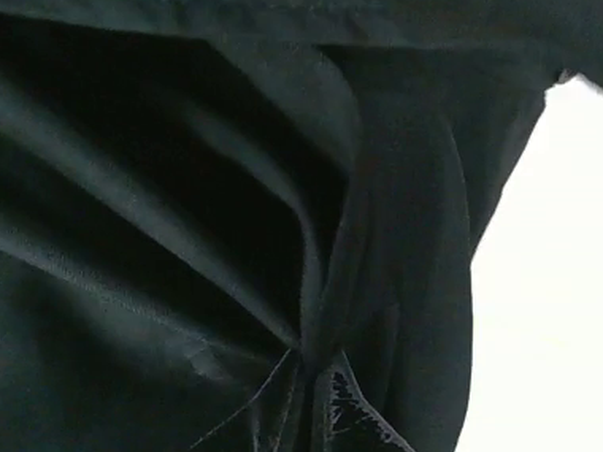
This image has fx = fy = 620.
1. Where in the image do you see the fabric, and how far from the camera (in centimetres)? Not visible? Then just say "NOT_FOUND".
(121,189), 18 centimetres
